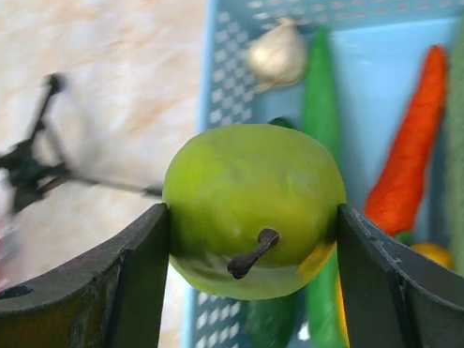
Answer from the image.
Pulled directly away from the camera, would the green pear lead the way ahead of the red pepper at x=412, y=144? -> no
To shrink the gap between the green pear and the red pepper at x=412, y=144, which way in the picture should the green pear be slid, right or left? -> right
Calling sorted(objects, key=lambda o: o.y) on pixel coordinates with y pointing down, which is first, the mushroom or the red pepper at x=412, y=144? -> the mushroom
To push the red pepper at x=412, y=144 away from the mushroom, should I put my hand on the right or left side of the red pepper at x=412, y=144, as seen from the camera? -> left
